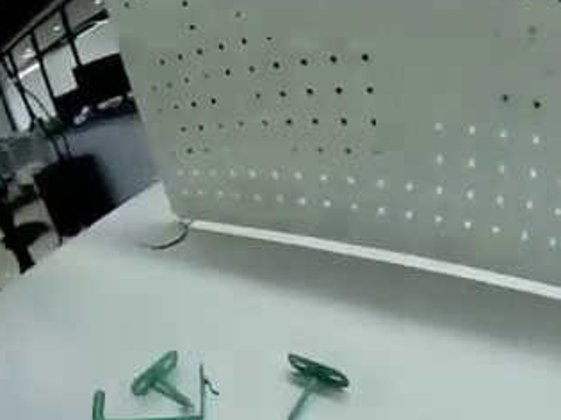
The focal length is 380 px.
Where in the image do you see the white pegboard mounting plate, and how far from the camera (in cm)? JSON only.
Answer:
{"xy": [472, 105], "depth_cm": 24.1}

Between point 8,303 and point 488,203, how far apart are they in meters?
0.532

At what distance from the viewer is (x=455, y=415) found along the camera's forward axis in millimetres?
187

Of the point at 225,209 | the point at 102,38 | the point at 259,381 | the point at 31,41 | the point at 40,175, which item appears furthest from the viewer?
the point at 31,41

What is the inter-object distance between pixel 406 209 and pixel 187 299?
0.211 metres

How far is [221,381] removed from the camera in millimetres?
238

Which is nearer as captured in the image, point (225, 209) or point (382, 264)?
point (382, 264)

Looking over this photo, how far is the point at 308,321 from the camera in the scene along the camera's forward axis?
284 mm

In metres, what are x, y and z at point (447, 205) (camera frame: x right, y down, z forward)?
(0.137, -0.008, 0.287)

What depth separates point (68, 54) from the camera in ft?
14.238

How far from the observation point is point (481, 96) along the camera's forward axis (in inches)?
9.22

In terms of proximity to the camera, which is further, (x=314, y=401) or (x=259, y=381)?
(x=259, y=381)

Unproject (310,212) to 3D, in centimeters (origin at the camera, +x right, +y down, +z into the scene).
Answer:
(2.9, 0.2, 36.3)

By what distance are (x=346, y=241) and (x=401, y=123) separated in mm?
129

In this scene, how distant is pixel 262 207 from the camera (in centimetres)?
39.1

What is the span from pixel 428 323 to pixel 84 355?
28.7cm

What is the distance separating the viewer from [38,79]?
4.638m

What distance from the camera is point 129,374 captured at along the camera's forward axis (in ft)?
0.826
